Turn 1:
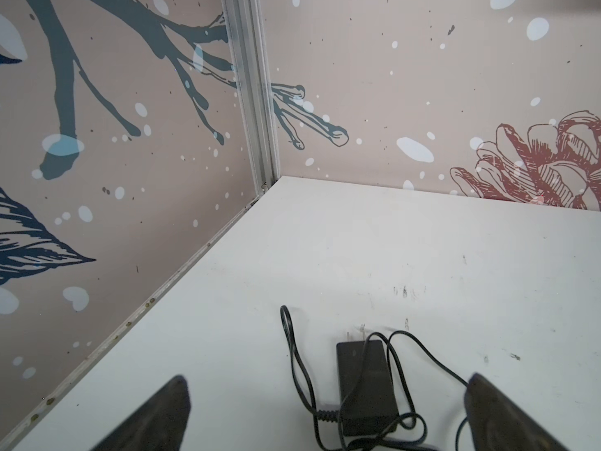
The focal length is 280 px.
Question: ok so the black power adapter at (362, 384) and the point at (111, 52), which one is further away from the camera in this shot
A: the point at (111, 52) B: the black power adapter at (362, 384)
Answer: A

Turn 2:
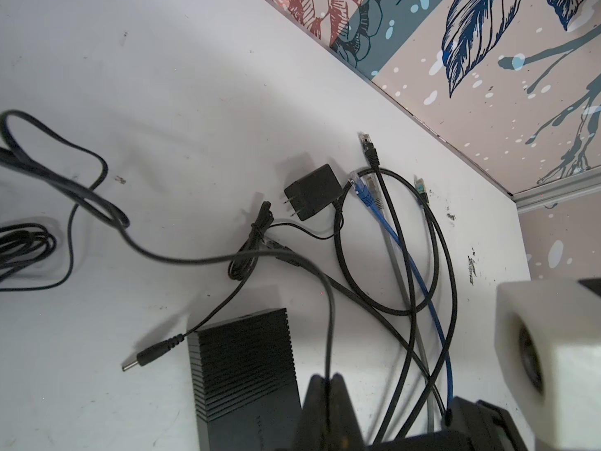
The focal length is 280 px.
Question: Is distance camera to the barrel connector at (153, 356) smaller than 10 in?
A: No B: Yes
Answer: B

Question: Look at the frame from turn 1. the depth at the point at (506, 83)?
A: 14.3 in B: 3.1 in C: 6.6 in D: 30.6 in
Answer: A

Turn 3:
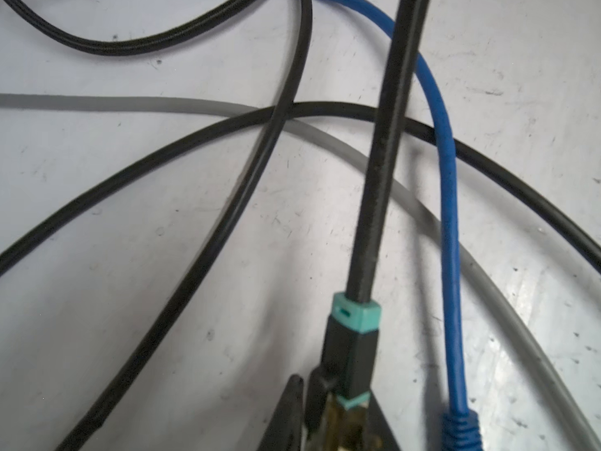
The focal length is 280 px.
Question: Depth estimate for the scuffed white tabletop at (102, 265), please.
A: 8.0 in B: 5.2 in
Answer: B

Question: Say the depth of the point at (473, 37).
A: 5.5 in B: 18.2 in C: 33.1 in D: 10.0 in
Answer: A

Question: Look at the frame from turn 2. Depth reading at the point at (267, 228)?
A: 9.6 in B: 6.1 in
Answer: A

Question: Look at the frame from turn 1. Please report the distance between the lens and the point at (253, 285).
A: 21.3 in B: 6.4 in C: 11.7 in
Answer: C

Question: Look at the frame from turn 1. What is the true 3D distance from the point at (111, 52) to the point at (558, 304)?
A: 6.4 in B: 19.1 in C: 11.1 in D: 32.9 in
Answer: B

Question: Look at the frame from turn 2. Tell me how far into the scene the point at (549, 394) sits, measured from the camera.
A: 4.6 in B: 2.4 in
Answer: B

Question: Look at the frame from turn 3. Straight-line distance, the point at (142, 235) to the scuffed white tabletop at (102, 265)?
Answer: 0.8 in

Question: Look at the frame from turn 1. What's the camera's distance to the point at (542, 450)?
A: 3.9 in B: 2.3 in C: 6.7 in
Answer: B

